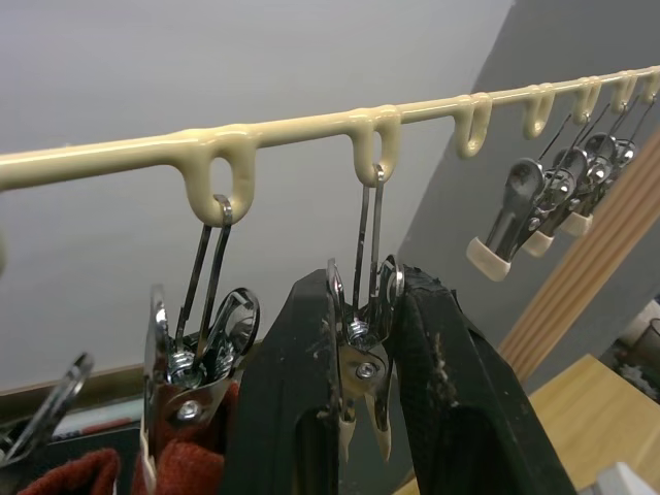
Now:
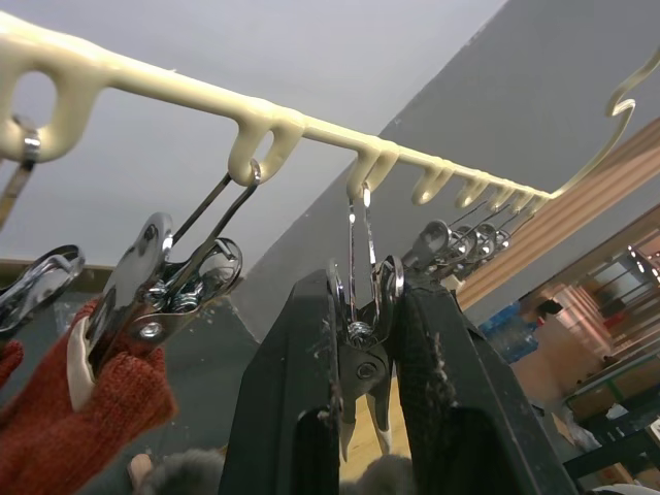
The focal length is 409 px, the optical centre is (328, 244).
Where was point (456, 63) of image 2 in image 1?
[507, 29]
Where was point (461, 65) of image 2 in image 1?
[514, 28]
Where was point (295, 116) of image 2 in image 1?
moved
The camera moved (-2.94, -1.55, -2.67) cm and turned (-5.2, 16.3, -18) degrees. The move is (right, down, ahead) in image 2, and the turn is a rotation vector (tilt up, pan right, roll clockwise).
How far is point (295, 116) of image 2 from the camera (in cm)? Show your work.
In image 1: it moved, so can't triangulate
Depth by eye ≈ 8.3 cm
